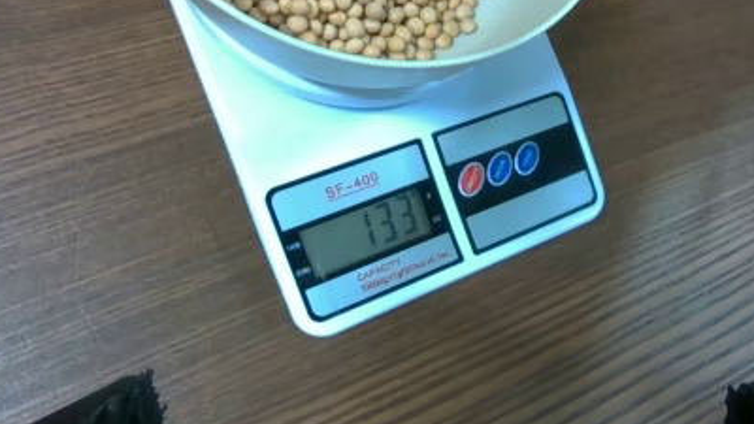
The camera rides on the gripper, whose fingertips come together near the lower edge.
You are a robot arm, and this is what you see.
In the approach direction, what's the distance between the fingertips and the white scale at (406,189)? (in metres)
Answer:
0.16 metres.
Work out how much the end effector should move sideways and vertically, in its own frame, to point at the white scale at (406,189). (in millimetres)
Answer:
22 millimetres left, 38 millimetres down.
